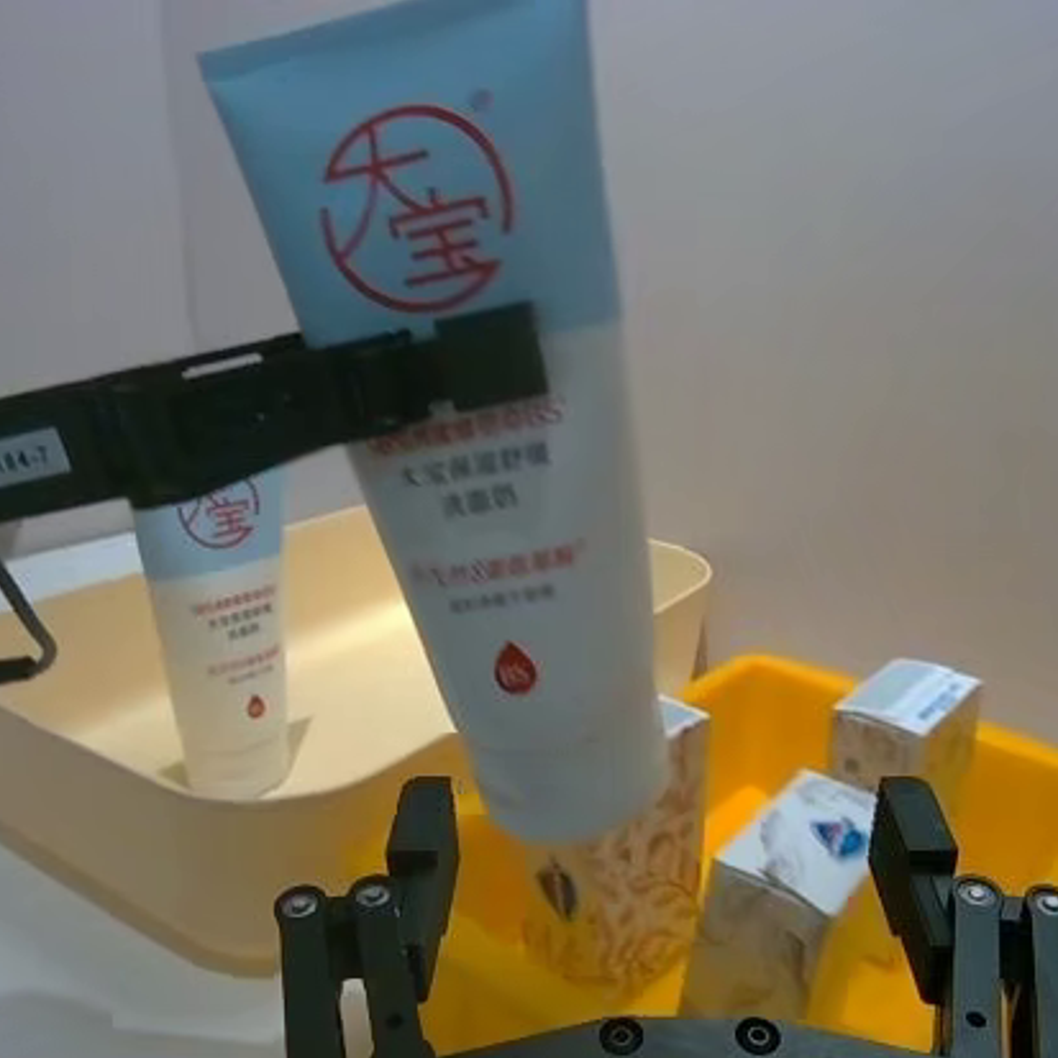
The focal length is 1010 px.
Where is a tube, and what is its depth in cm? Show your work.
Pixel: (211, 552)
Edge pixels: (161, 638), (283, 634)
Span in the image = √((283 − 161)² + (638 − 634)²) = 122 px
Actual span ≈ 5.3 cm
Depth = focal length × actual span / span in the image = 1010 × 5.3 / 122 = 43.9 cm
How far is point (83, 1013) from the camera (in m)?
0.35
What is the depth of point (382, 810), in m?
0.36
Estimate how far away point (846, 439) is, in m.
0.52
